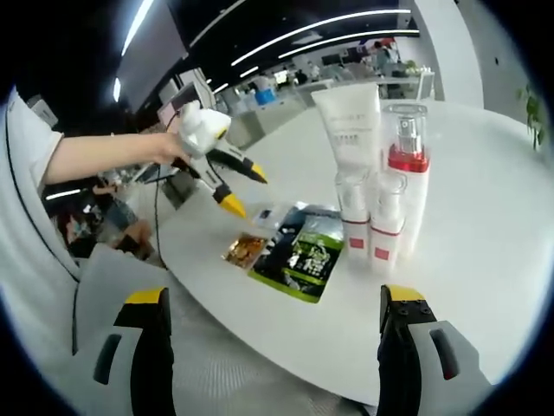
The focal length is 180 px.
I need to know: is point (161, 84) nearer the camera than point (183, 151) is?
a: No
b: Yes

a

I need to know: is point (150, 190) nearer the camera than point (348, 235) is?
a: No
b: Yes

a

I need to know: is point (167, 193) nearer the camera than point (235, 81) is?
a: Yes
b: No

a

the depth at point (284, 87)?
a: 6.1 m
b: 16.0 m
c: 9.9 m
d: 3.8 m

d

